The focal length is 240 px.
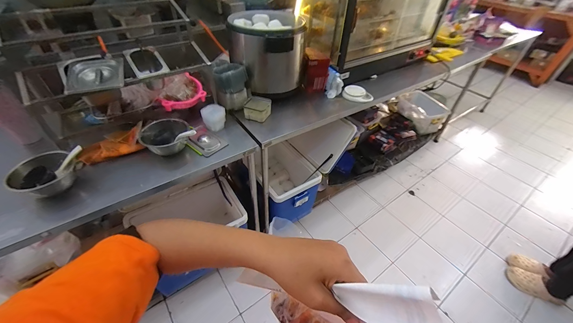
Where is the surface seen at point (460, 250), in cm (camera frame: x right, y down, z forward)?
(108.6, 55.5, 152.4)

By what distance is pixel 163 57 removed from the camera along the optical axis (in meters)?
1.040

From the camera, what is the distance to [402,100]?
2220 mm

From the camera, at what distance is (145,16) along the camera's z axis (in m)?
1.569

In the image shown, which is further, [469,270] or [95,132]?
[469,270]

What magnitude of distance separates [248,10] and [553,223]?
7.559 feet

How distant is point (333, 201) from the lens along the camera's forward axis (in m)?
1.723

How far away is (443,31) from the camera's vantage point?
1837 mm

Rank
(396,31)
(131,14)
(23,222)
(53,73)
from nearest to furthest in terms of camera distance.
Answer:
(23,222), (53,73), (396,31), (131,14)

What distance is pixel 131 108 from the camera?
0.968 metres

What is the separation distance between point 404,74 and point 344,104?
0.700 m

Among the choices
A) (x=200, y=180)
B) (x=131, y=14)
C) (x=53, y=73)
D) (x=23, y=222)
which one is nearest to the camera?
(x=23, y=222)

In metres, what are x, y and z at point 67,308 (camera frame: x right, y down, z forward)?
(-0.188, 0.127, 0.210)

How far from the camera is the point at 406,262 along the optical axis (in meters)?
1.484

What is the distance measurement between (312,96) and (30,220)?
116.6cm

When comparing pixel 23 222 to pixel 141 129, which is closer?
pixel 23 222

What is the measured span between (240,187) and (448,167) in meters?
1.711

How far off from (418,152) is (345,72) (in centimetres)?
126.0

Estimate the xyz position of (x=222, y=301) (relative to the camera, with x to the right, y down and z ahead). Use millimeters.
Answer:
(-338, 738, 1288)

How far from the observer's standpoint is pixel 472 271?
144.8 centimetres

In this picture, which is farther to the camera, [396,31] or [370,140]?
[370,140]

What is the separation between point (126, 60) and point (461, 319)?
196.5 cm

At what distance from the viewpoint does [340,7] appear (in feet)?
3.634
